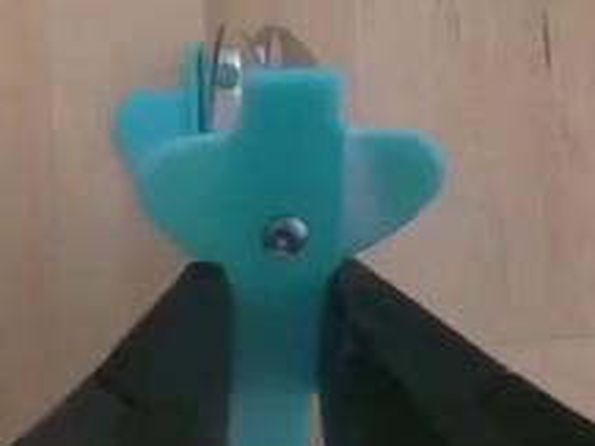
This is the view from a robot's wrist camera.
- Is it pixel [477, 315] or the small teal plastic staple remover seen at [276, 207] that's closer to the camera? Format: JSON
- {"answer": "small teal plastic staple remover seen at [276, 207]"}
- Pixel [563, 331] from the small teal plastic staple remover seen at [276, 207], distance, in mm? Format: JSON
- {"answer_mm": 66}
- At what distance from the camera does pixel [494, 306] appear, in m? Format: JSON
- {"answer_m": 0.140}
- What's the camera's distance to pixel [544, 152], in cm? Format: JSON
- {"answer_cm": 14.4}
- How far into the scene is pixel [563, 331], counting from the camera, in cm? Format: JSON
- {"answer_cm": 14.3}
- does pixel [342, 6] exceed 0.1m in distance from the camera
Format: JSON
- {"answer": true}
